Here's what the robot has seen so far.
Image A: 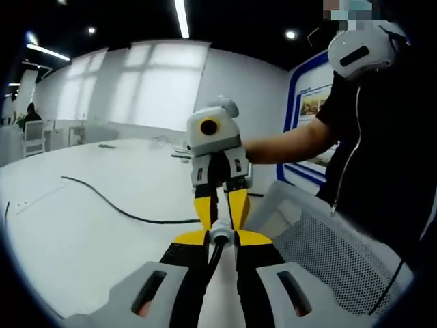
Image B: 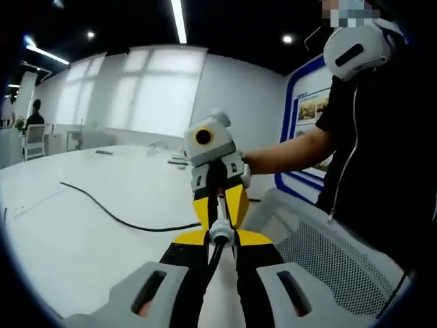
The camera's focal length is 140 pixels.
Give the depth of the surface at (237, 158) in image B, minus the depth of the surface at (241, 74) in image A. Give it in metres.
-2.11 meters
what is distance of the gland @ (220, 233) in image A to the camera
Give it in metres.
about 0.11 meters
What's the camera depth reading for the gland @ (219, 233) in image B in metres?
about 0.11 meters
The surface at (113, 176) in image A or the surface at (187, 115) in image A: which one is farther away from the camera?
the surface at (187, 115) in image A
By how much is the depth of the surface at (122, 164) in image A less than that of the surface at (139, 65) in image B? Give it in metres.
1.45 meters
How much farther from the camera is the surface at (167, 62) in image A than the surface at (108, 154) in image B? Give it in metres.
1.22 meters
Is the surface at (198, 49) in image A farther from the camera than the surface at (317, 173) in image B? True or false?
true
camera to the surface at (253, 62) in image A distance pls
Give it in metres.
about 2.28 meters
